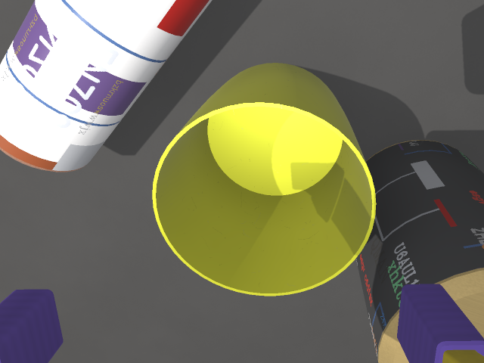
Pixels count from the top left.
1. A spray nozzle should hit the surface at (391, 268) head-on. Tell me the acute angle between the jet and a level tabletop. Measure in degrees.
0
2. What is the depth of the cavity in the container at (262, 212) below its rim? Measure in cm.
7.7
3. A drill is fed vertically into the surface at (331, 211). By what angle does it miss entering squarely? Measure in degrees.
89
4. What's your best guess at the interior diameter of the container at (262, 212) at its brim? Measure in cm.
7.6
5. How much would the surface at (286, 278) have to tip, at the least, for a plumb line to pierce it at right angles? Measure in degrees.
90
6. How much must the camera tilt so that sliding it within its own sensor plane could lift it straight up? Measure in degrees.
62
